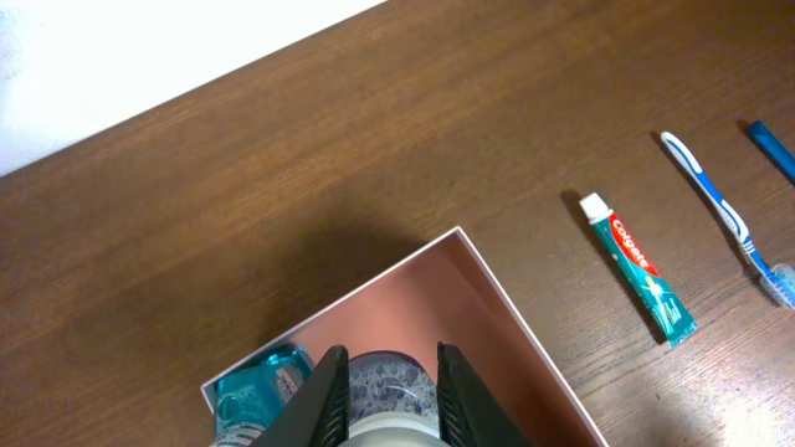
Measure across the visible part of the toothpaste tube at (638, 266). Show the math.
Actual size ≈ 14.6 cm
Edges: (590, 194), (685, 337)
Size in pixels = sqrt((685 - 590)^2 + (337 - 194)^2) = 172 px
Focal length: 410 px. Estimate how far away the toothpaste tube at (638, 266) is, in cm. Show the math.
Distance from the camera = focal length * actual size / size in pixels = 410 * 14.6 / 172 = 34.8 cm
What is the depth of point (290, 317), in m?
0.344
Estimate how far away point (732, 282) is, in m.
0.360
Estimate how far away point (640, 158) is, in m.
0.383
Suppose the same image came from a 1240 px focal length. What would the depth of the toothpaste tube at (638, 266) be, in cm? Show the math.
Distance from the camera = focal length * actual size / size in pixels = 1240 * 14.6 / 172 = 105.3 cm
